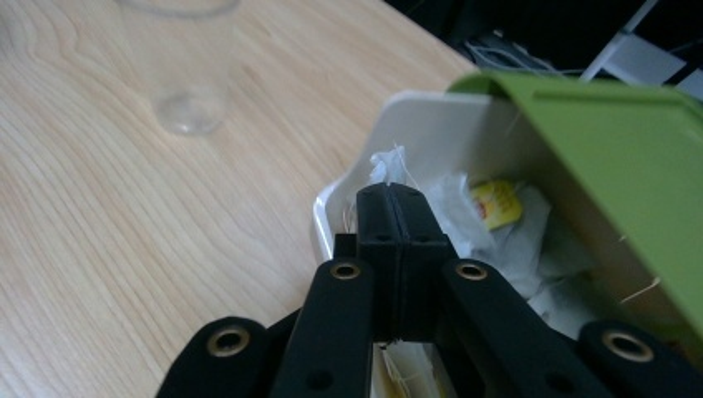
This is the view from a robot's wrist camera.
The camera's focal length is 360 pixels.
> Of the yellow tag at (498, 203) and the white tea bag at (387, 166), which has the smaller depth? Answer in a sentence.
The white tea bag is closest.
> Please determine how far apart the lid at (597, 141) and the white tea bag at (387, 166) are. Tell me briefly.
Just about 8.2 centimeters.
> Report the depth value at the lid at (597, 141). Answer in a sentence.
Its depth is about 13.9 centimeters.
> Find the real distance, not the image one, between the yellow tag at (498, 203) and the surface at (292, 194). Tell me briefly.
13.0 centimeters or so.
> What depth would a depth sensor at the camera report for the surface at (481, 75)? Tell me briefly.
Approximately 14.5 centimeters.
> What is the distance between the camera and the surface at (224, 126)? Tell me briefly.
Looks like 27.0 centimeters.
